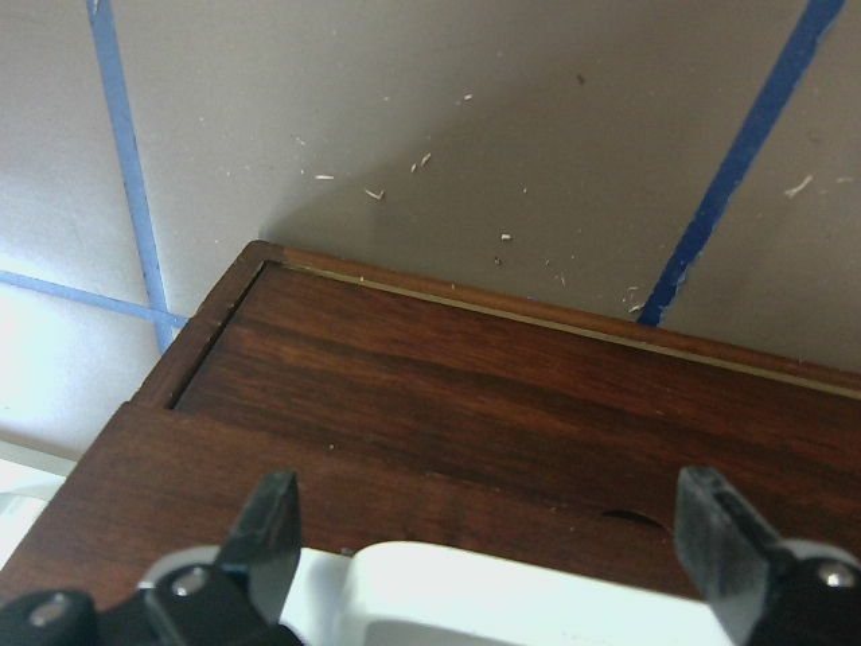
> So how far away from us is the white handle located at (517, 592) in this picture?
158 mm
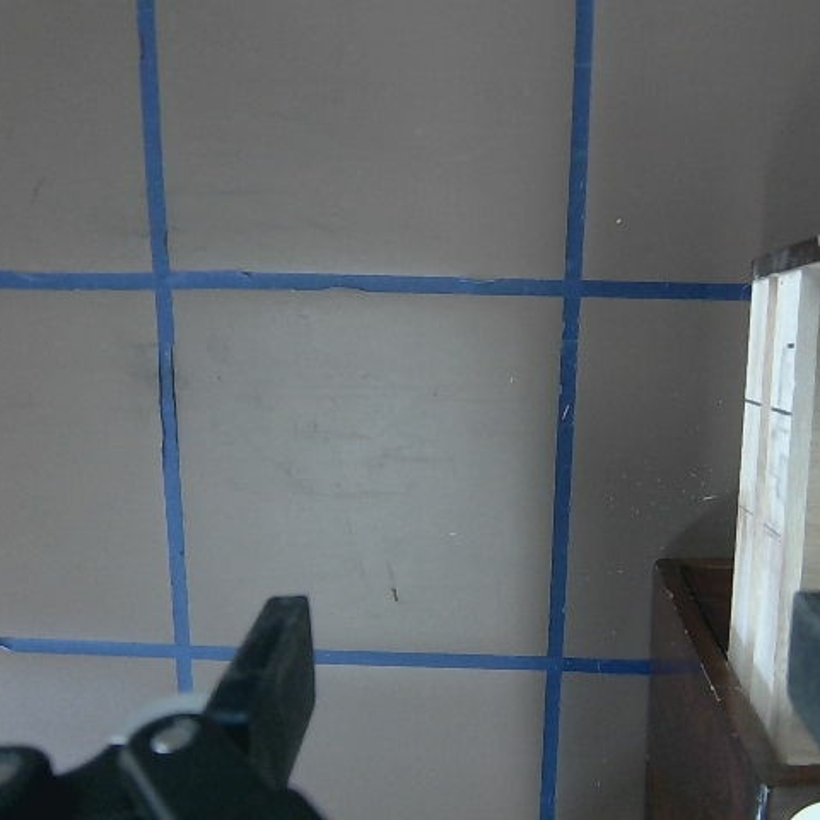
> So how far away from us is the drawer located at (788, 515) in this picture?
311 mm
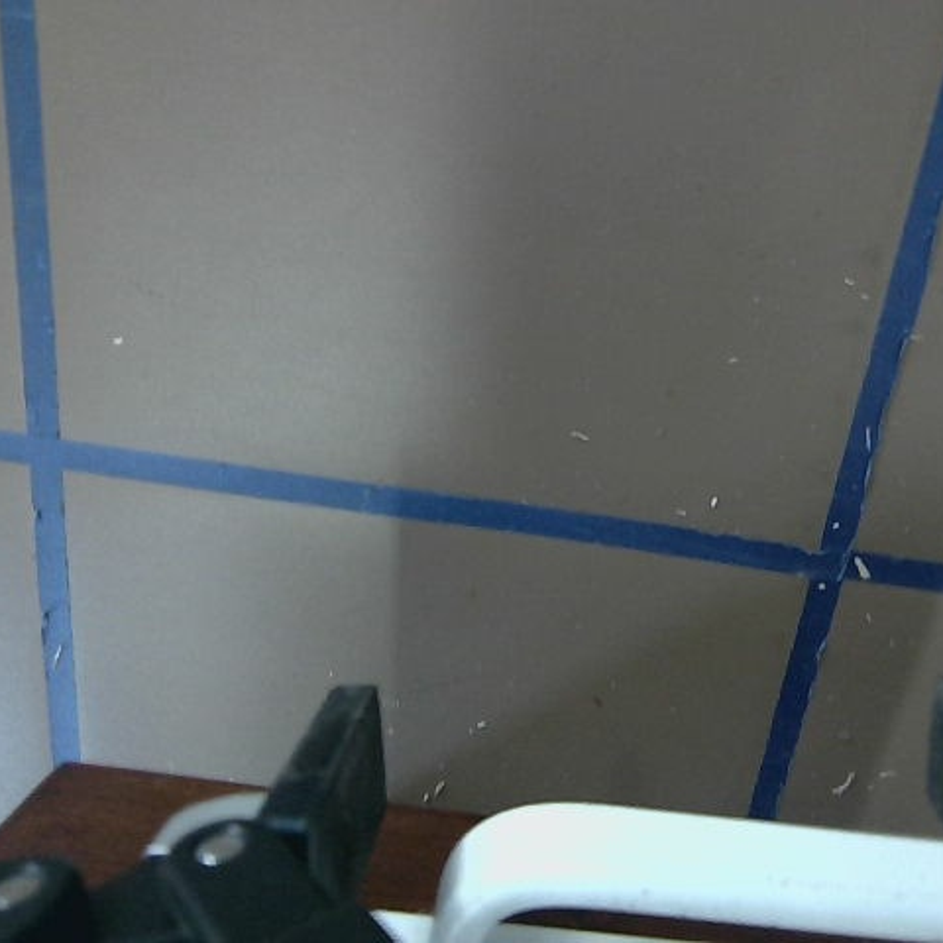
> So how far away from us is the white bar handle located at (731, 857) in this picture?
157 mm
